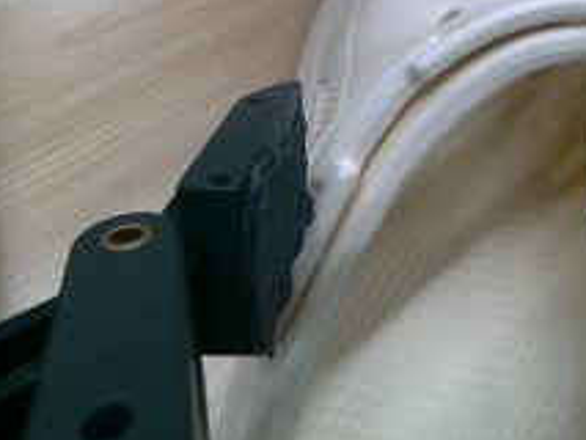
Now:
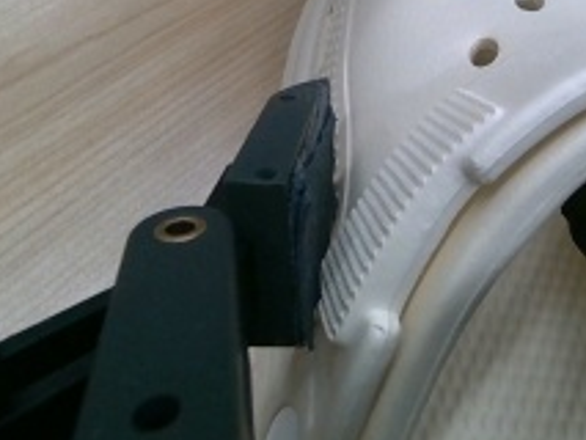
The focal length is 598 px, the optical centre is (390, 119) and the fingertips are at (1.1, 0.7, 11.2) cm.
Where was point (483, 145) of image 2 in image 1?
[423, 55]
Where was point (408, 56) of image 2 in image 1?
[395, 21]
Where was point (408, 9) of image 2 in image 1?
out of view
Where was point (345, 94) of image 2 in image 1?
[348, 47]
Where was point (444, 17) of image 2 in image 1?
out of view
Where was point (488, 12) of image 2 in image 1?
out of view
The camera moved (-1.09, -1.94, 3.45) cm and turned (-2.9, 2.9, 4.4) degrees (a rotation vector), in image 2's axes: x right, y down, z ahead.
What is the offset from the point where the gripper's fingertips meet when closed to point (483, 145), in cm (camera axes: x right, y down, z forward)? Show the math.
Match in image 1: (423, 55)
Lens distortion: small
Without the rotation = (423, 55) rotated by (2.9, -2.9, -4.4) degrees = (387, 23)
Disparity in y = 23 - 145 = -122 px
Pixels from centre = 23 - 119 = -96 px
Depth = (focal length × move down - pixels from centre × move ahead) / disparity = (598 × (-1.94) - (-96) × 3.45) / (-122) = (-1160.12 - (-331.2)) / (-122) = -828.92 / (-122) = 6.8 cm
Right of the camera = (x - centre x) × depth / focal length = (483 - 390) × 6.8 / 598 = 1.1 cm
Down from the camera = (y - centre y) × depth / focal length = (145 - 119) × 6.8 / 598 = 0.3 cm
Offset = (right, down, depth) - fingertips = (1.1, 0.3, 6.8) - (1.1, 0.7, 11.2) = (0.0, -0.4, -4.4) cm
Would closing now pinch that exact spot? maybe
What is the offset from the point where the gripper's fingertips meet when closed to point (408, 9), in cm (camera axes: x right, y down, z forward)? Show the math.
Match in image 1: out of view, so can't triangulate
Depth ≈ 10.6 cm
Right of the camera = (x - centre x) × depth / focal length = (408 - 390) × 10.6 / 598 = 0.3 cm
Down from the camera = (y - centre y) × depth / focal length = (9 - 119) × 10.6 / 598 = -1.9 cm
Offset = (right, down, depth) - fingertips = (0.3, -1.9, 10.6) - (1.1, 0.7, 11.2) = (-0.8, -2.6, -0.6) cm
Would closing now pinch that exact spot? no
